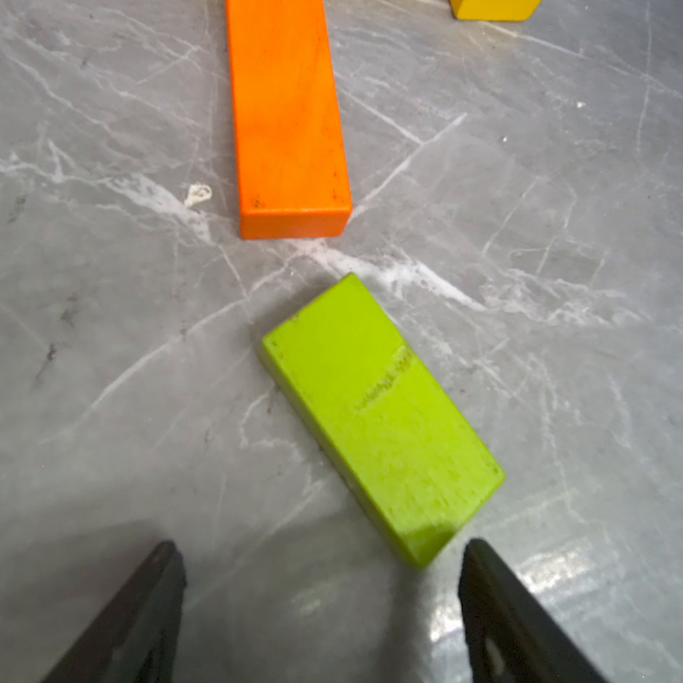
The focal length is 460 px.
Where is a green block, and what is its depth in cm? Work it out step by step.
Location: (413, 460)
Edge pixels: (331, 461), (437, 383)
Size in the image = sqrt((437 - 331)^2 + (461 - 383)^2) = 132 px
Real size: about 3.0 cm
Distance from the camera = focal length * real size / size in the image = 460 * 3.0 / 132 = 10.5 cm
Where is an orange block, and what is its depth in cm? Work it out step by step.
Location: (295, 194)
Edge pixels: (232, 89), (334, 82)
Size in the image = sqrt((334 - 232)^2 + (89 - 82)^2) = 102 px
Real size: about 2.8 cm
Distance from the camera = focal length * real size / size in the image = 460 * 2.8 / 102 = 12.6 cm
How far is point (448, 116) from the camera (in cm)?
15.0
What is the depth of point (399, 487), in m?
0.100
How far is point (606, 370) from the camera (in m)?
0.132
